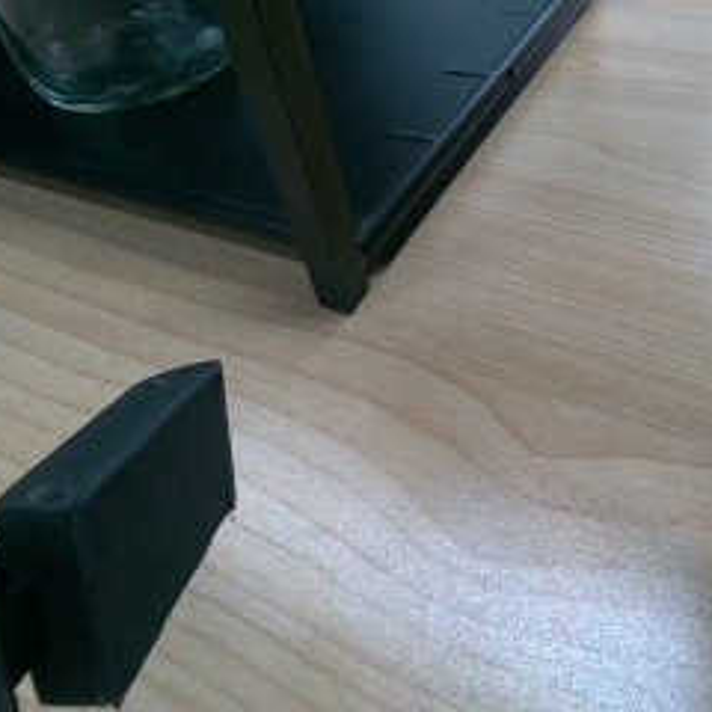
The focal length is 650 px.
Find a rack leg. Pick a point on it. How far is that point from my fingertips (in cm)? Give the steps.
Where the fingertips would meet: at (494, 405), depth ≈ 11.2 cm
Rack leg: at (301, 164), depth ≈ 13.1 cm
Forward = object depth - fingertip depth = 13.1 - 11.2 = 1.9 cm
Right of the fingertips ≈ -3.8 cm
Down from the fingertips ≈ -4.8 cm
Straight-line distance = sqrt(forward^2 + right^2 + down^2) = sqrt(1.9^2 + (-3.8)^2 + (-4.8)^2) = 6.4 cm
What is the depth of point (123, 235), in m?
0.195
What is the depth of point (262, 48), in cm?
11.2
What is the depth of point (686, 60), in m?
0.230
